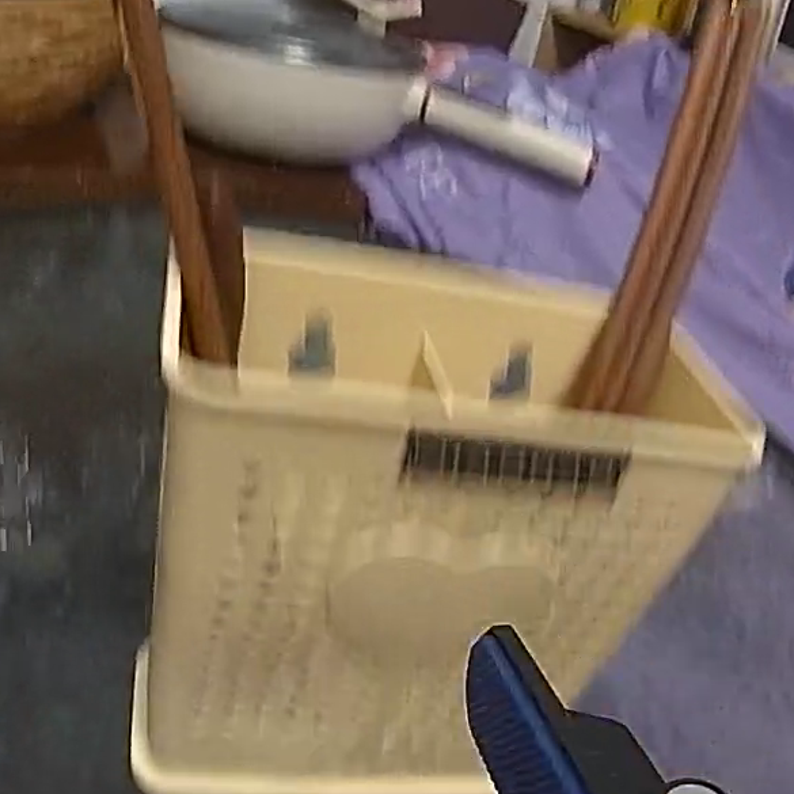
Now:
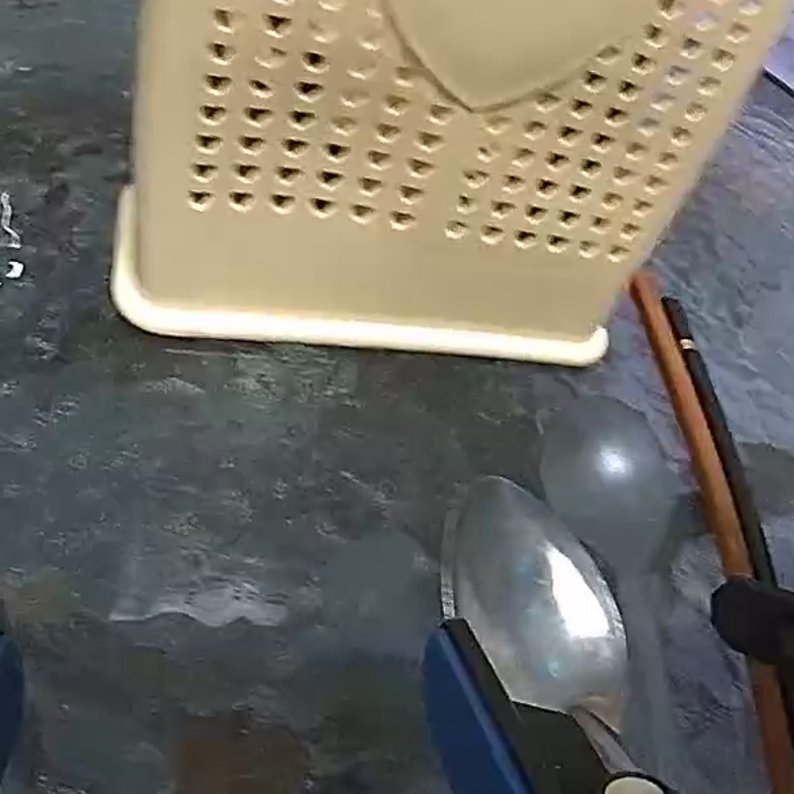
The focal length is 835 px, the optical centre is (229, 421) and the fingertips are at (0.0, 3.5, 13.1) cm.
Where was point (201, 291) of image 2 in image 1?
[197, 770]
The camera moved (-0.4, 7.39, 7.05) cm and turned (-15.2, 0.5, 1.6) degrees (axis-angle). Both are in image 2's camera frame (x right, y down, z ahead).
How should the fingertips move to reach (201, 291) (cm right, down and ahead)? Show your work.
In image 1: (197, 770)
Lens distortion: too large to triangulate
Depth by eye ≈ 19.3 cm
Right of the camera = (x - centre x) × depth / focal length = (201 - 229) × 19.3 / 835 = -0.6 cm
Down from the camera = (y - centre y) × depth / focal length = (291 - 421) × 19.3 / 835 = -3.0 cm
Offset = (right, down, depth) - fingertips = (-0.6, -3.0, 19.3) - (0.0, 3.5, 13.1) = (-0.6, -6.5, 6.2) cm
Would the fingertips close on that exact spot? no
